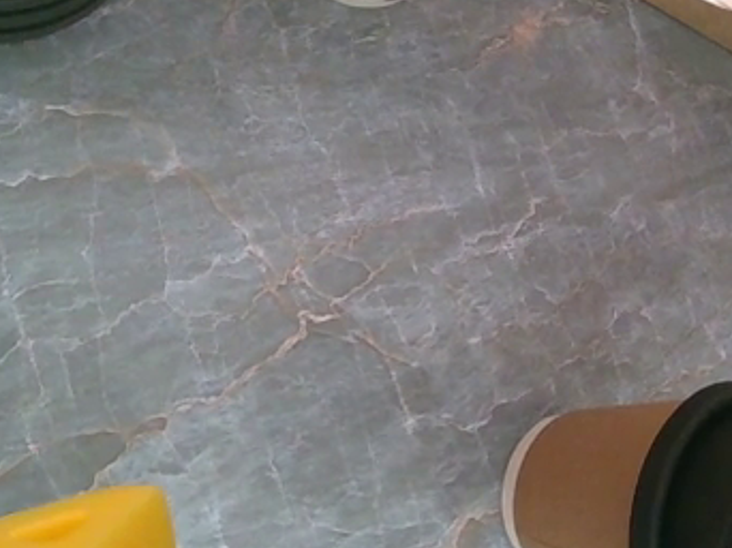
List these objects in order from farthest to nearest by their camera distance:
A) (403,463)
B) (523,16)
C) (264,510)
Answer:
1. (523,16)
2. (403,463)
3. (264,510)

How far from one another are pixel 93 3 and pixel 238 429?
0.446 ft

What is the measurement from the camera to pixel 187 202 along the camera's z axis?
10.90 inches

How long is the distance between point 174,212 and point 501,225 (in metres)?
0.124

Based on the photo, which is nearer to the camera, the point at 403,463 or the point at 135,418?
the point at 135,418

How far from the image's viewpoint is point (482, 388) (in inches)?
12.40

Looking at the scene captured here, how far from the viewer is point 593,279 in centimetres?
34.0

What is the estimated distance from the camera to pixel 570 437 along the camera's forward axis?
0.943 feet

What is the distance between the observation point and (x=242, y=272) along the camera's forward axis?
0.926 ft

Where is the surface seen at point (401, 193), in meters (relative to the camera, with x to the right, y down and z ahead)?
(0.013, -0.030, 0.309)

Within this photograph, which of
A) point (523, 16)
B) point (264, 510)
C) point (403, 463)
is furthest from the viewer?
point (523, 16)

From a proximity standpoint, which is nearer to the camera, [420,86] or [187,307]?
[187,307]

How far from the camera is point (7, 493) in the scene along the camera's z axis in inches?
9.86

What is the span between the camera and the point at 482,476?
0.312m

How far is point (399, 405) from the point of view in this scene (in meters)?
0.301

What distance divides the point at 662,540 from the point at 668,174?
0.189 m

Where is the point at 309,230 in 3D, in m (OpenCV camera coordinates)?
(-0.019, -0.015, 0.293)

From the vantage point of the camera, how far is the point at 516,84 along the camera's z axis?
334mm

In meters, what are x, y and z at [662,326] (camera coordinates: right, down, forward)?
(0.128, 0.023, 0.354)

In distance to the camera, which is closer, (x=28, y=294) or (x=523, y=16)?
(x=28, y=294)

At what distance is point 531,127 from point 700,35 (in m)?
0.116

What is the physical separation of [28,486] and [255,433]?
6.6cm

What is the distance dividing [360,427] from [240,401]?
43 mm
